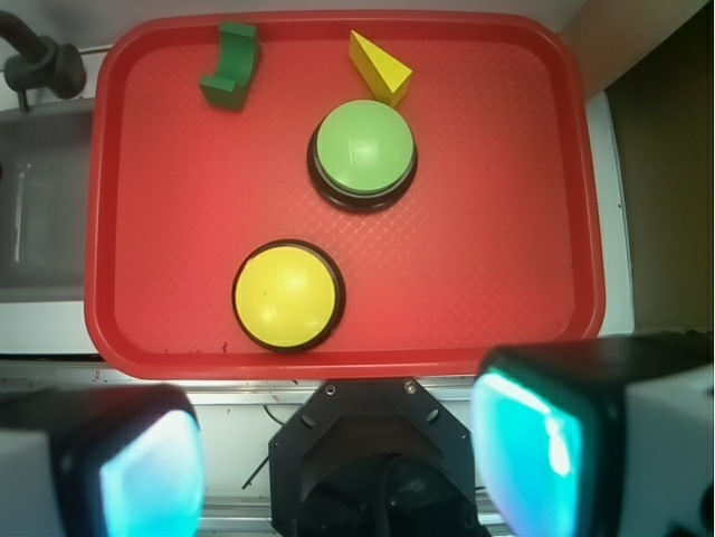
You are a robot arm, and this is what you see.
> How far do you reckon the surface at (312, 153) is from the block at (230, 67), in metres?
0.107
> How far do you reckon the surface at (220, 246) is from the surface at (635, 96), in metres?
0.376
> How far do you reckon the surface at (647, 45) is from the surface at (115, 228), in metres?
0.433
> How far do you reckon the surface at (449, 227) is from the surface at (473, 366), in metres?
0.113
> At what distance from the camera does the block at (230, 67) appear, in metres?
0.302
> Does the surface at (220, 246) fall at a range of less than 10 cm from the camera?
No
